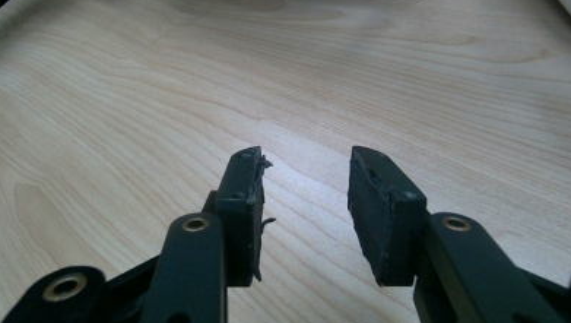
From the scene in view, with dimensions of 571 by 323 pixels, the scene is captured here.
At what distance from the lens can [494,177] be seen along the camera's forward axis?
0.139m

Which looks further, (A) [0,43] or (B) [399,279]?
(A) [0,43]

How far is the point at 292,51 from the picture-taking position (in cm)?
21.1

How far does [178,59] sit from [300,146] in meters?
0.136

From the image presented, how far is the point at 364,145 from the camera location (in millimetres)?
164

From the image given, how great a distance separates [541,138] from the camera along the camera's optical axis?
140 millimetres

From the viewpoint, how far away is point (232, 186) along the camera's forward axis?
8.1 cm

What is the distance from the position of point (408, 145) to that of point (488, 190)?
0.039 metres

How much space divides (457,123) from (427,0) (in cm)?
9.3

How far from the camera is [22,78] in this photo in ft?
1.010

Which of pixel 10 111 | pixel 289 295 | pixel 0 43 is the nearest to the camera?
pixel 289 295

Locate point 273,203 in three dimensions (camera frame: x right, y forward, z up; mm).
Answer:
(-6, 164, -22)

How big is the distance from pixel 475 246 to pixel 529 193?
0.093 m

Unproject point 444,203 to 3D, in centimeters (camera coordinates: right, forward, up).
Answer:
(7.0, 13.9, -1.8)

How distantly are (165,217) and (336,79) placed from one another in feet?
0.419

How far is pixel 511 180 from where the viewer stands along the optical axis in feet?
0.446

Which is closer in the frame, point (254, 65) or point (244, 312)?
point (244, 312)

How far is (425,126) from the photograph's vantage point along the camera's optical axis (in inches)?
6.26

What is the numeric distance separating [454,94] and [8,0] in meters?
0.568

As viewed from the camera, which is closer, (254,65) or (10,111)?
(254,65)

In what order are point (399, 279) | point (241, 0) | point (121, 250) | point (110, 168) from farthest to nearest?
point (241, 0) → point (110, 168) → point (121, 250) → point (399, 279)

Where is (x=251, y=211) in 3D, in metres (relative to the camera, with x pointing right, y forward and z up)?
(-0.008, 0.075, -0.012)

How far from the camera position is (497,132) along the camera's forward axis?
14.7 cm
